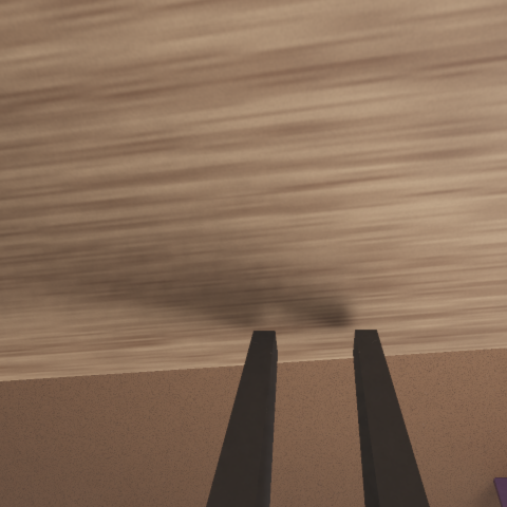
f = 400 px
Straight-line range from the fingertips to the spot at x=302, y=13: 9 centimeters.
